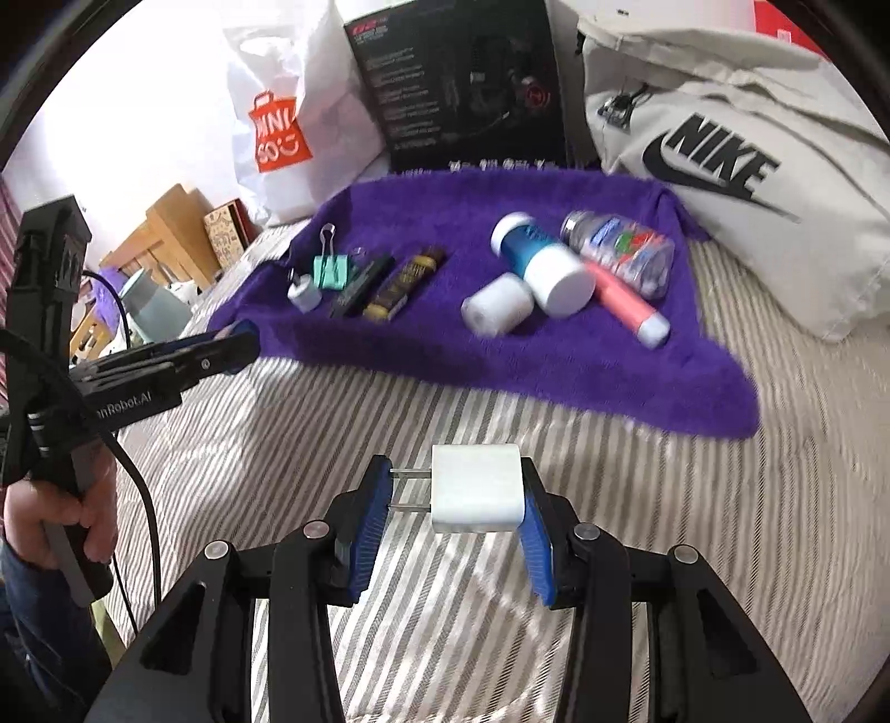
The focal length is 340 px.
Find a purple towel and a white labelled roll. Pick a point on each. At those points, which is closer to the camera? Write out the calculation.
Purple towel: at (585, 362), depth: about 14.2 cm
White labelled roll: at (499, 307), depth: about 18.3 cm
Comparison: 14.2 < 18.3
Answer: purple towel
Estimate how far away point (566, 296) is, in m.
0.185
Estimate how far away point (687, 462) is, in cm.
13.6
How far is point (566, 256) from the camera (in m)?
0.180
